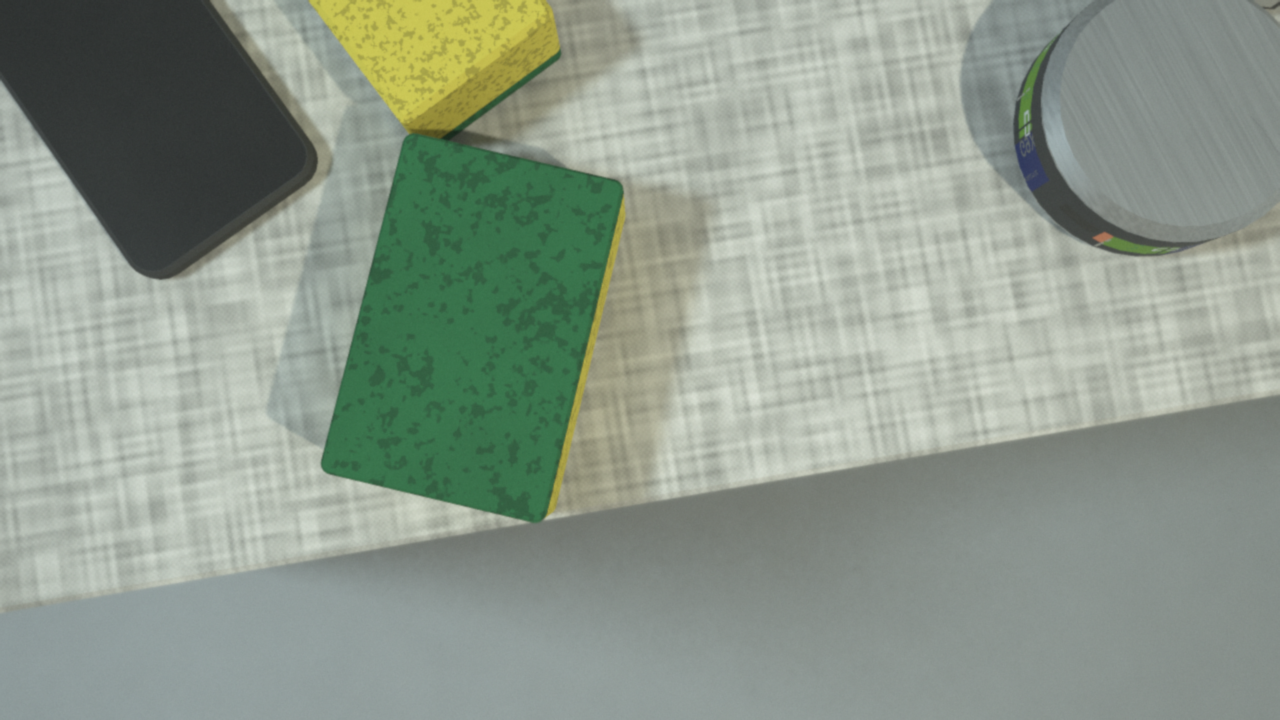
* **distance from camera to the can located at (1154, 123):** 33.3 cm
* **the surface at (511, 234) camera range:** 32.6 cm
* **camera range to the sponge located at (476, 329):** 32.4 cm
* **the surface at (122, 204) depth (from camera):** 35.9 cm
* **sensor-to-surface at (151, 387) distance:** 36.2 cm
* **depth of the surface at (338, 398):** 32.2 cm
